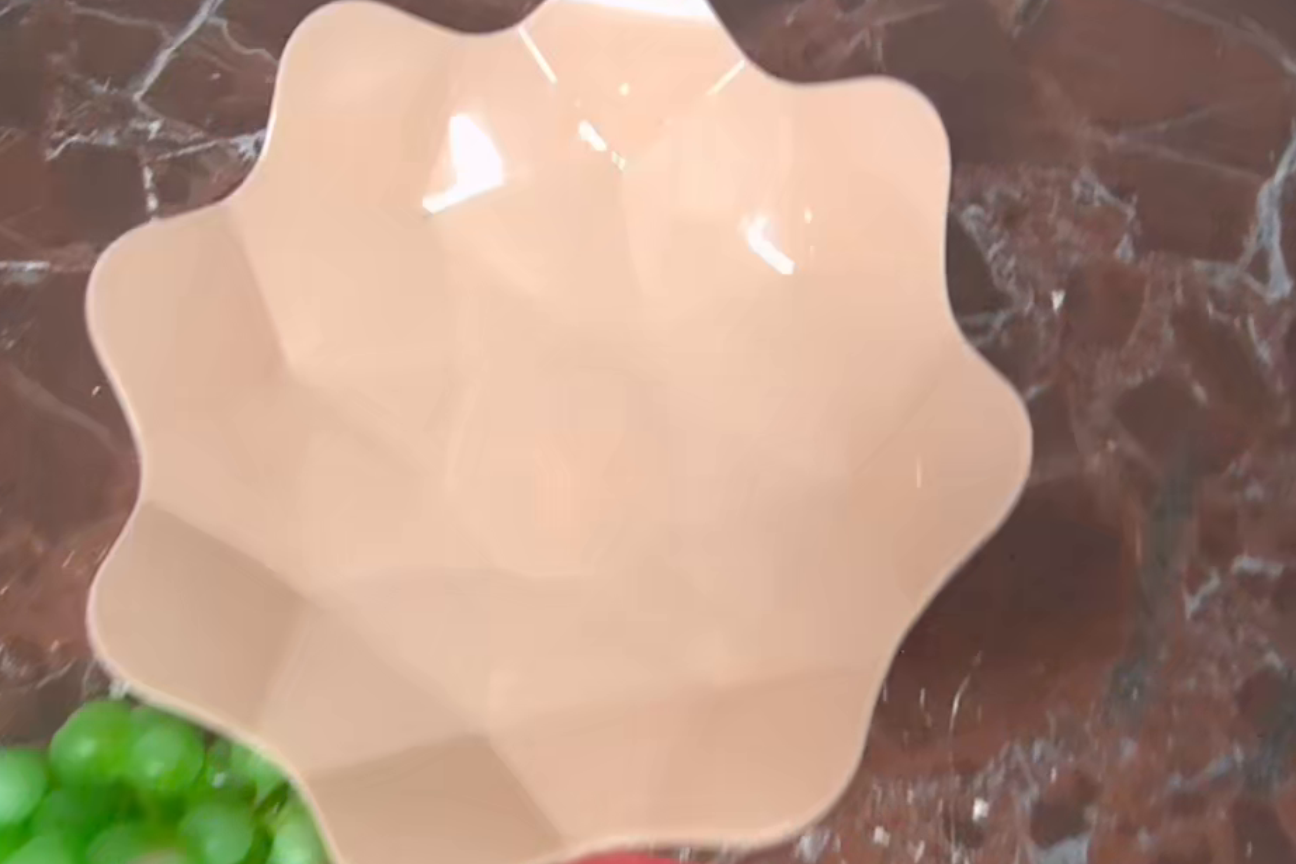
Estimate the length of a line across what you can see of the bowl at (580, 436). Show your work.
Actual span: about 23.3 cm
Edge pixels: (137, 503), (965, 342)
Span in the image = sqrt((965 - 137)^2 + (503 - 342)^2) = 844 px
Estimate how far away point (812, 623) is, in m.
0.259
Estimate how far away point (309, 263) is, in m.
0.299
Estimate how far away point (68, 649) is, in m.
0.311
